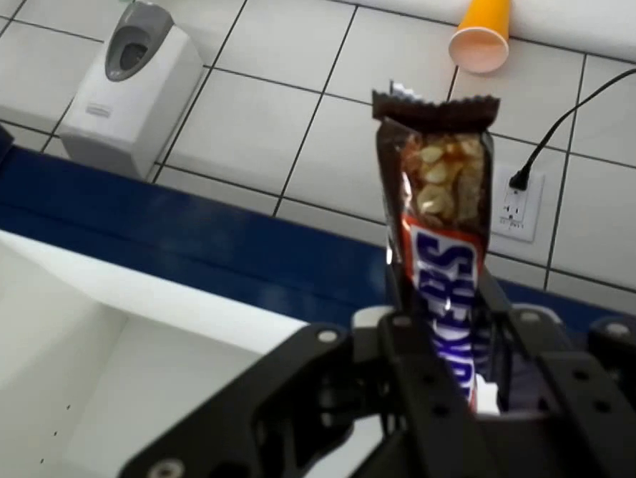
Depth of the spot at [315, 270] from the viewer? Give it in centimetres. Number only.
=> 39.8
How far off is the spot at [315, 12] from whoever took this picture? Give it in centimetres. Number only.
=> 96.1
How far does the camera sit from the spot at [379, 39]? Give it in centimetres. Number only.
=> 92.5
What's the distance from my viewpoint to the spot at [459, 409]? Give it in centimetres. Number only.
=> 8.8
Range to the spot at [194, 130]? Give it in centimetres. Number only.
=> 87.9
